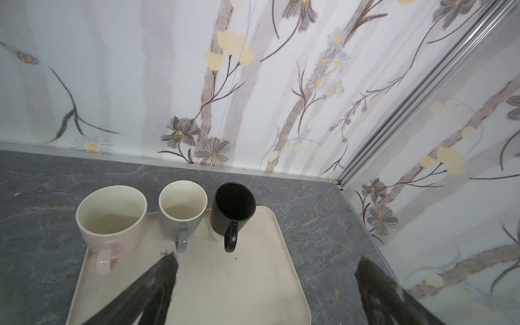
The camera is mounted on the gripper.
Operator: For my lab report, what is the width of the upright black ceramic mug at (232, 207)? Reply in plain English.
Robot: About 69 millimeters across.
Operator: Let me know the depth of the upright black ceramic mug at (232, 207). Reply in plain English.
Robot: It's about 409 millimeters away.
